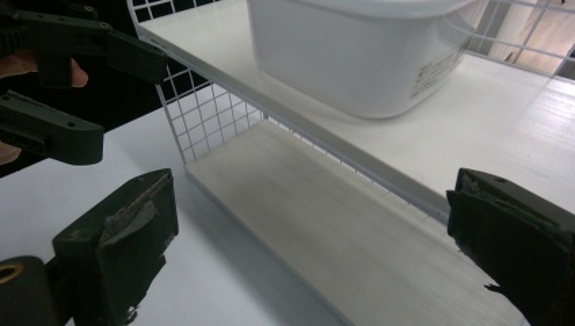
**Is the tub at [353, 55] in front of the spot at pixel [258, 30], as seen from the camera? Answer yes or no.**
yes

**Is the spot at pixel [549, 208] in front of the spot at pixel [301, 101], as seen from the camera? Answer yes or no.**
yes

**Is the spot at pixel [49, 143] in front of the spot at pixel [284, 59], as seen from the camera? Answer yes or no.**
yes

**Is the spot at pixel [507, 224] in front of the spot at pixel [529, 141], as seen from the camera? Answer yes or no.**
yes

